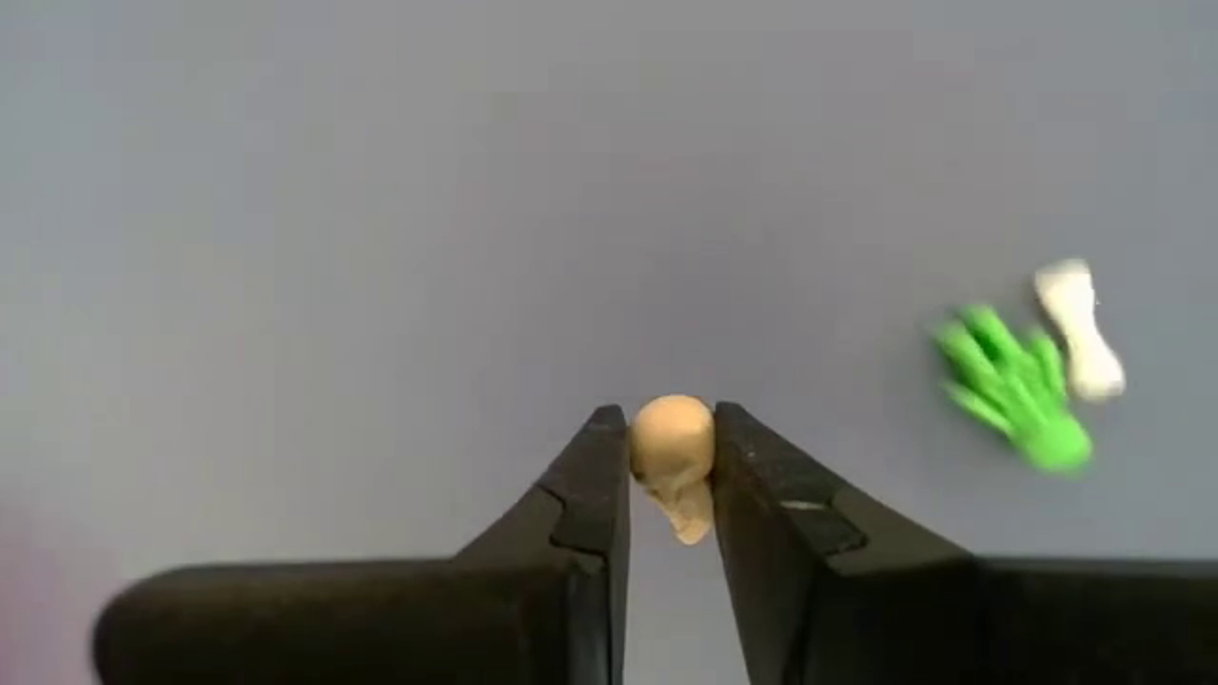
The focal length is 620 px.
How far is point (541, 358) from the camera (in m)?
0.129
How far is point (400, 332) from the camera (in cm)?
12.9
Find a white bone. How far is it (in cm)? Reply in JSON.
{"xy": [1062, 278], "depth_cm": 12.2}
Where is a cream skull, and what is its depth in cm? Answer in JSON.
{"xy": [674, 421], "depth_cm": 9.2}
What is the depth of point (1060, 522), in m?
0.131
